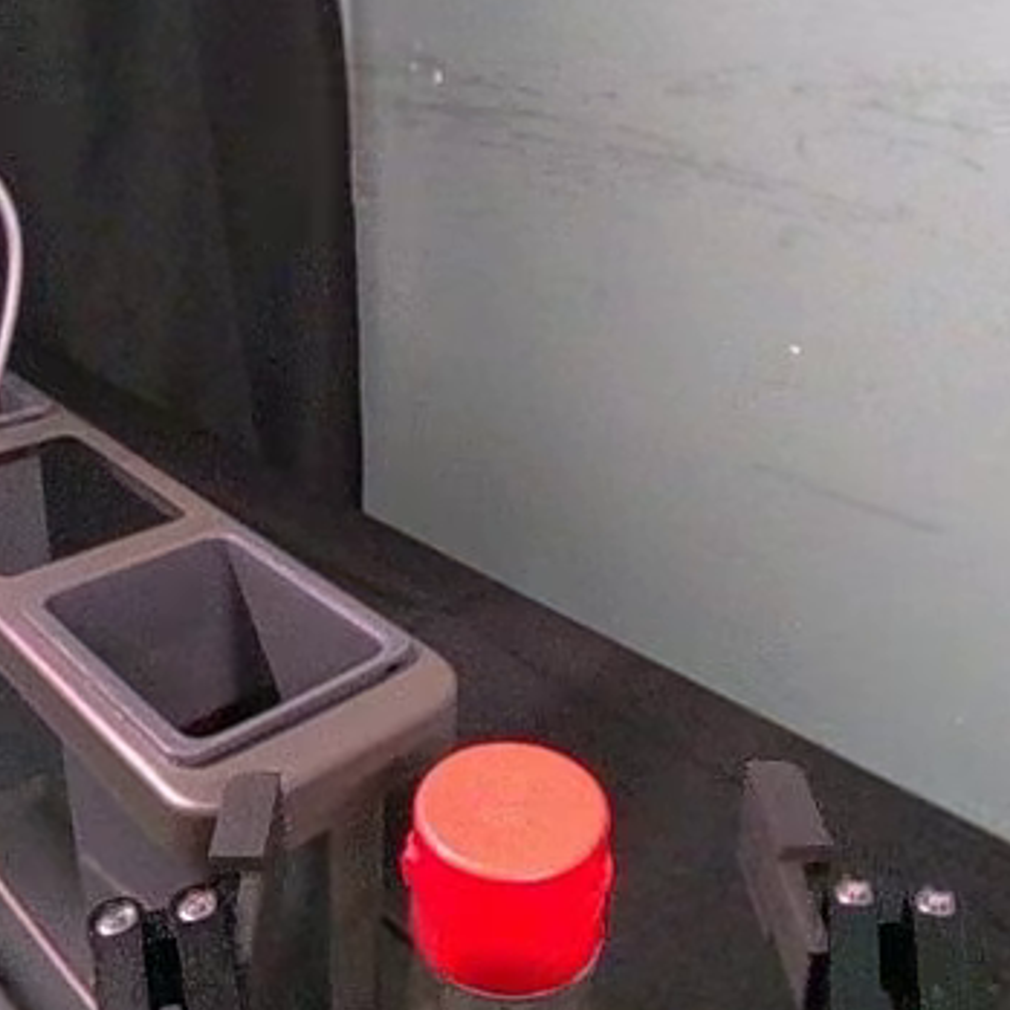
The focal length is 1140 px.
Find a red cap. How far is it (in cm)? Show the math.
Position in the image: (510, 858)
Edge pixels: (400, 871), (614, 871)
Span in pixels = 614 - 400 = 214 px
Physical span: about 3.2 cm
Depth = focal length * physical span / span in pixels = 1140 * 3.2 / 214 = 17.0 cm
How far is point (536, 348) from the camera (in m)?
0.896
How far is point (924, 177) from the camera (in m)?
0.654
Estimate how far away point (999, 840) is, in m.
0.394
